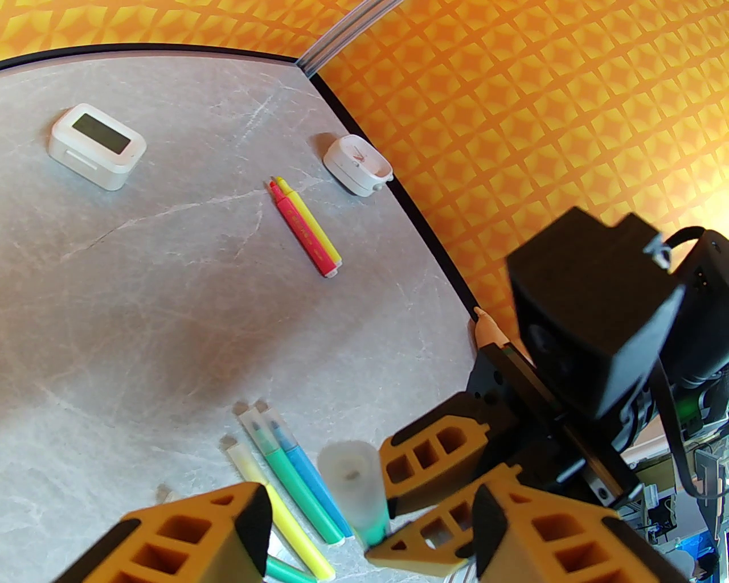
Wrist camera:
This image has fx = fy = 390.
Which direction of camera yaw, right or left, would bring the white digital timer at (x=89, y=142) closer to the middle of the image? left
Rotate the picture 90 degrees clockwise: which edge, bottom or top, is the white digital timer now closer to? top
